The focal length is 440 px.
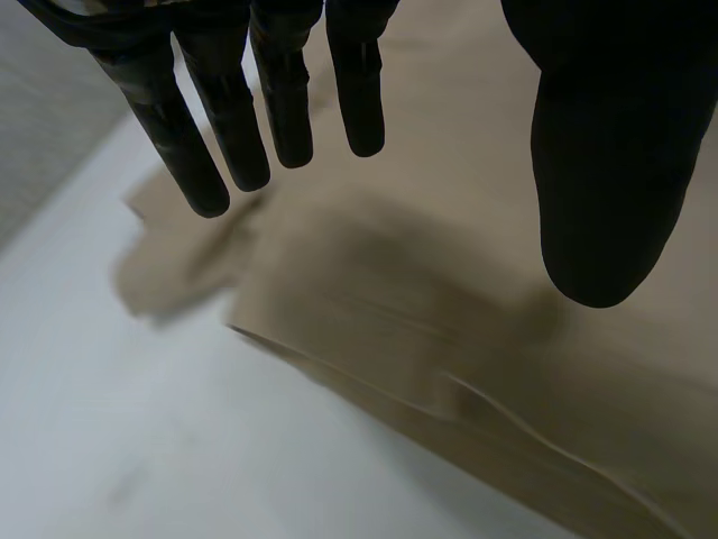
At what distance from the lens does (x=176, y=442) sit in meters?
0.352

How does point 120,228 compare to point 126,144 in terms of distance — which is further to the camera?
point 126,144

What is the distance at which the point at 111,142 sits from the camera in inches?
26.90

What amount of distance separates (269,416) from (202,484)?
69 millimetres

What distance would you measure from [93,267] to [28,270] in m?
0.151

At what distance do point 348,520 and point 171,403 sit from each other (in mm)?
184

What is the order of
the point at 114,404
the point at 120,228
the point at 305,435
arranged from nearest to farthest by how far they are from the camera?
the point at 305,435 < the point at 114,404 < the point at 120,228

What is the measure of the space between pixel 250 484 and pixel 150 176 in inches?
16.61

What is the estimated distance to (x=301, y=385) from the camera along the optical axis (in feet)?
1.115

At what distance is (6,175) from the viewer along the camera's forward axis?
614mm

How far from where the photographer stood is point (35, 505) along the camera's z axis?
14.43 inches

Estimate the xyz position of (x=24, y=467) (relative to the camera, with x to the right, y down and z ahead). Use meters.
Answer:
(-0.301, 0.174, 0.391)

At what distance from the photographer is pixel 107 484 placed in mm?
354

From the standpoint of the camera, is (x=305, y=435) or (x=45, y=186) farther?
(x=45, y=186)

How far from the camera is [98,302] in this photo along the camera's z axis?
0.474 m

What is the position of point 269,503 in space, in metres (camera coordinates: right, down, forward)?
(-0.062, 0.159, 0.303)

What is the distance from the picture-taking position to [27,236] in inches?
25.36
